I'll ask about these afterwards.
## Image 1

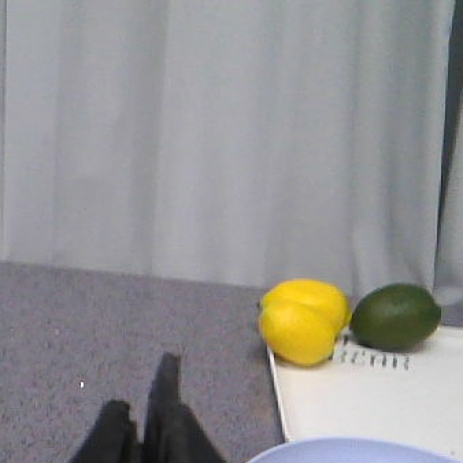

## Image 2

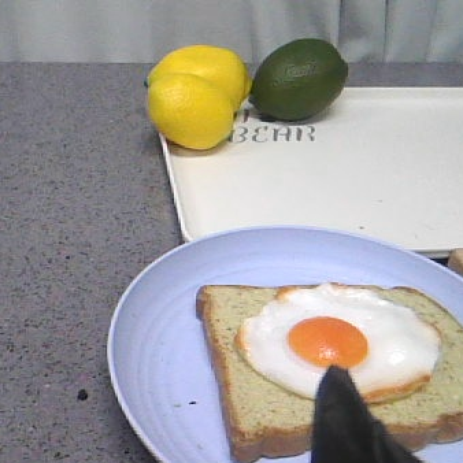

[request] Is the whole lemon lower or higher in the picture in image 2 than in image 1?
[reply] higher
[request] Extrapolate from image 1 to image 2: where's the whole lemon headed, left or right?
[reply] left
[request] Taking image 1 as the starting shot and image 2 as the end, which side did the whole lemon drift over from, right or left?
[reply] right
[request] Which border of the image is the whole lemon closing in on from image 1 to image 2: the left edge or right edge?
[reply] left edge
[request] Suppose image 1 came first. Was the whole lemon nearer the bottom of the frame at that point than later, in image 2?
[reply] yes
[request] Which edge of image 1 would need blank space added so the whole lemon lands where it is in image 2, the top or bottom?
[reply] bottom
